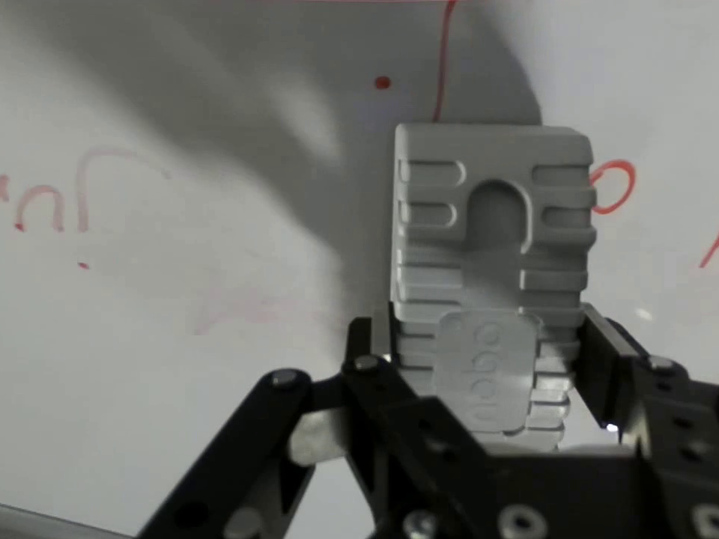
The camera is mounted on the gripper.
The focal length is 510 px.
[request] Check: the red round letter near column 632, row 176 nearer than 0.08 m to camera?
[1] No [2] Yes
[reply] [1] No
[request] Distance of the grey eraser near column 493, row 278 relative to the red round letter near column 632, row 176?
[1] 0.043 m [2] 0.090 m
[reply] [2] 0.090 m
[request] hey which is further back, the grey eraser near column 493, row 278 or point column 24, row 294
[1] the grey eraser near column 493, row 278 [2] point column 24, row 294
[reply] [2] point column 24, row 294
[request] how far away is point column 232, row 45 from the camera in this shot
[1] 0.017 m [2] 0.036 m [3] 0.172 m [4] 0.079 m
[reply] [3] 0.172 m
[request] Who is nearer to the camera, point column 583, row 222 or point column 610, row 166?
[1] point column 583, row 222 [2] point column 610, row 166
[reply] [1] point column 583, row 222
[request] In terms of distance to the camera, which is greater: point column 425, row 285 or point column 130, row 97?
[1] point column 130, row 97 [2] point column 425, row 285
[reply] [1] point column 130, row 97
